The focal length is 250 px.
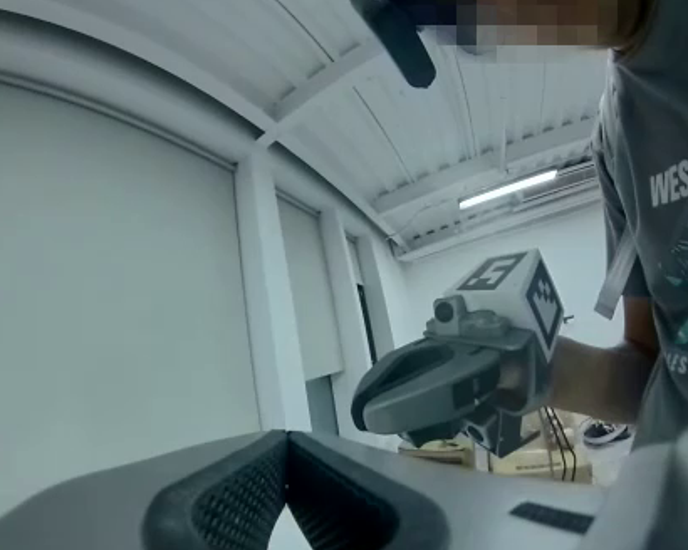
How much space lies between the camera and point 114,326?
0.65 meters

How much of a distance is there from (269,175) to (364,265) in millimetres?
1477

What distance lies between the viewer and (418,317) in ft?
11.44

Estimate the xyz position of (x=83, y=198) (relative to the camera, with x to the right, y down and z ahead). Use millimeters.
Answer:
(-977, -352, 661)

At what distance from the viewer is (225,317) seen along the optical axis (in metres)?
1.11

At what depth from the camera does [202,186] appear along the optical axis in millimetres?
1246

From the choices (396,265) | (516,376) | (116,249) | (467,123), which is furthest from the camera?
(396,265)

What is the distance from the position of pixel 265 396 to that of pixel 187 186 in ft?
3.81

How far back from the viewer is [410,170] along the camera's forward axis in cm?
241.2

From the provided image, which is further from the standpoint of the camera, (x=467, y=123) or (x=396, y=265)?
(x=396, y=265)

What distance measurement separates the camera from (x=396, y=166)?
7.659 ft

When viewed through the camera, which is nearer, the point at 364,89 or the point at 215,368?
the point at 215,368

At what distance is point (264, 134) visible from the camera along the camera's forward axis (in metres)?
1.46

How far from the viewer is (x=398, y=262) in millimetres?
3637

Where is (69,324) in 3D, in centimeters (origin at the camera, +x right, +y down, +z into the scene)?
(-87.8, 12.9, 51.4)

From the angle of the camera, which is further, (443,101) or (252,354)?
(443,101)

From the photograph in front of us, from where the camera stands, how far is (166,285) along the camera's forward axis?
89.5 cm

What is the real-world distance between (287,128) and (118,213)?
110.3 cm

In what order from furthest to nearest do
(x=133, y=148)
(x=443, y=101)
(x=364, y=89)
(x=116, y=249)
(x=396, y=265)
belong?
(x=396, y=265) → (x=443, y=101) → (x=364, y=89) → (x=133, y=148) → (x=116, y=249)

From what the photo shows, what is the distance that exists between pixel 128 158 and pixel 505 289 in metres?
1.42

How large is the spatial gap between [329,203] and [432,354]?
2131 millimetres

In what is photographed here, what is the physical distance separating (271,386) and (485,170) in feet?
8.39

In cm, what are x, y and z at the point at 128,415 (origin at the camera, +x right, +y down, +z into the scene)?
(-72.5, 47.0, 58.0)
